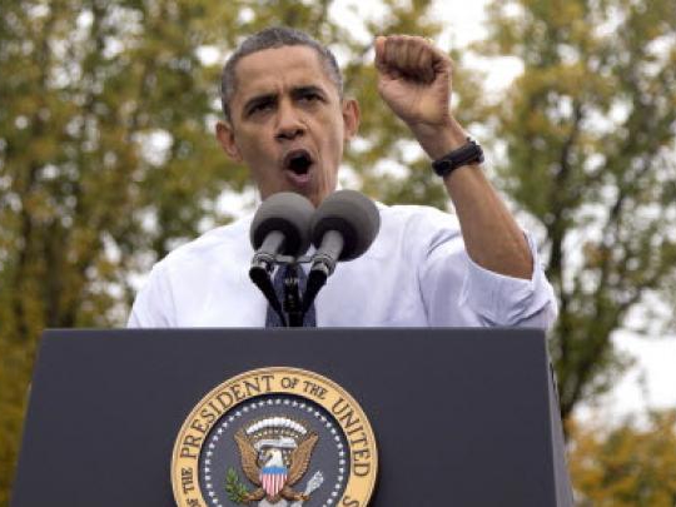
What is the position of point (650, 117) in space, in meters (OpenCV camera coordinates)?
(3.17, -1.38, 31.51)

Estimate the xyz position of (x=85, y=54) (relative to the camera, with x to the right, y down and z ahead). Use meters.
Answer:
(-2.55, -2.01, 31.42)

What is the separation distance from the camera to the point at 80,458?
554 centimetres

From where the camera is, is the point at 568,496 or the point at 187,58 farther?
the point at 187,58

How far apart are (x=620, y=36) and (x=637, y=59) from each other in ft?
0.96

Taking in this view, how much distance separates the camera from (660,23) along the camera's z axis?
31468 millimetres

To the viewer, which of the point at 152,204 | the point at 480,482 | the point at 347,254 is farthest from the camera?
the point at 152,204

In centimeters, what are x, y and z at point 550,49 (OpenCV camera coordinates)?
(218, -210, 3199)

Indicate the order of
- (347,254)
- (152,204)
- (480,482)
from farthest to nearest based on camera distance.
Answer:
(152,204) → (347,254) → (480,482)

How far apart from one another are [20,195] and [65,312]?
4.66 feet

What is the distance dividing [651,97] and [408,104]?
84.0ft

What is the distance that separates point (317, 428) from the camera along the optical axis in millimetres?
5336

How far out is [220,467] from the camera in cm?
533

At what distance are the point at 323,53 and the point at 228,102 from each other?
331mm

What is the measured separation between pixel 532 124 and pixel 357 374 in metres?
25.5

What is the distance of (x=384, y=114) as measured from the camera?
2871 centimetres

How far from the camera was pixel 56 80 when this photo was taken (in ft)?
104

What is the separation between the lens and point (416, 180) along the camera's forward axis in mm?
29805

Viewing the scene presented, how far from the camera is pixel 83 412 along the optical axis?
220 inches

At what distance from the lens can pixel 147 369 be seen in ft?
18.3

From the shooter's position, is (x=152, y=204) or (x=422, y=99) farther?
(x=152, y=204)

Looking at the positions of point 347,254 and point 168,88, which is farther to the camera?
point 168,88

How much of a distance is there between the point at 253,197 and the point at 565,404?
395 cm
